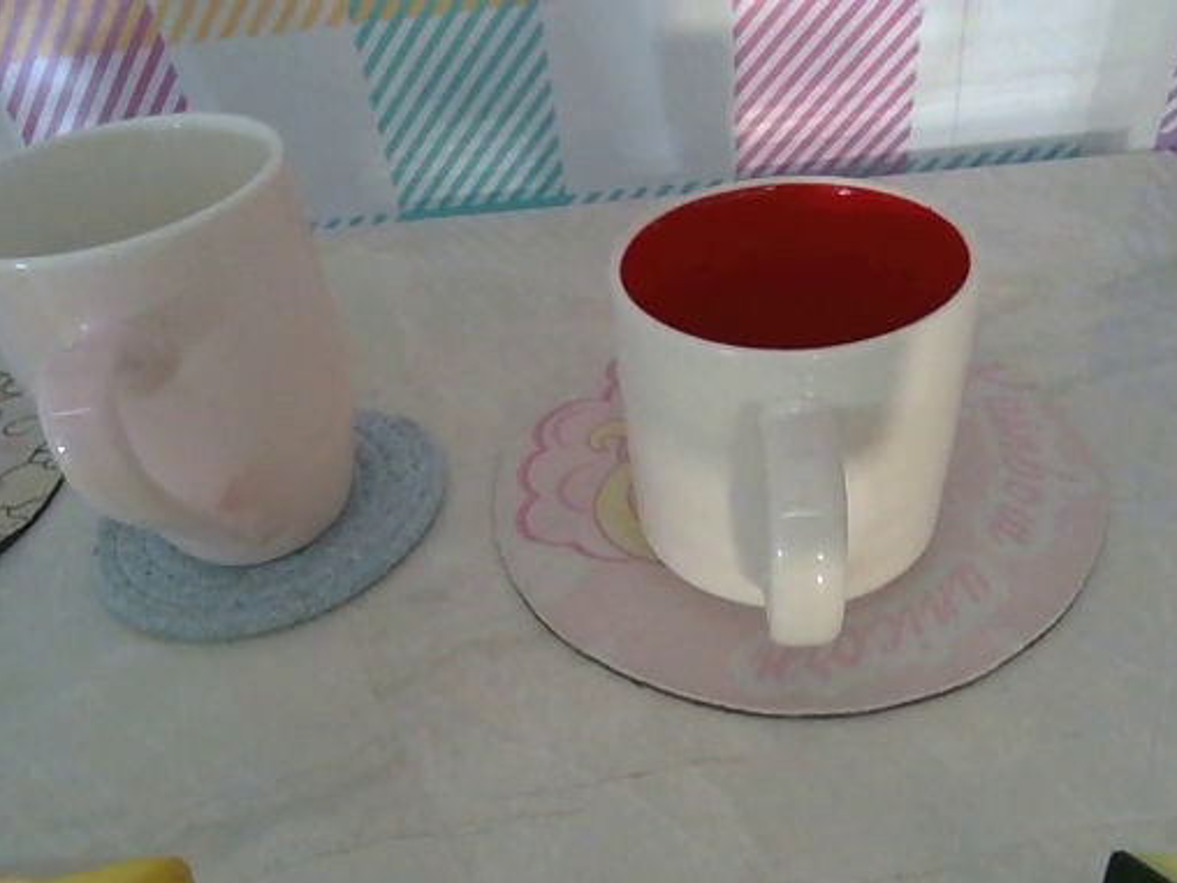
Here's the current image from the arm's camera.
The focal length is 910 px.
The length of the cup at [133, 265] is what? [mm] Leave out the unit.
115

